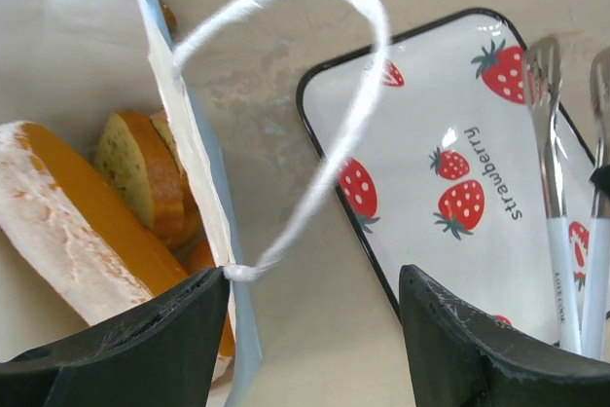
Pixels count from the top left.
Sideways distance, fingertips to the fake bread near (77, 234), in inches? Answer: I'd say 5.0 inches to the left.
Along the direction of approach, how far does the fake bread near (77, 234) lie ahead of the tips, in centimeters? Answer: The fake bread near (77, 234): 5.3 centimeters.
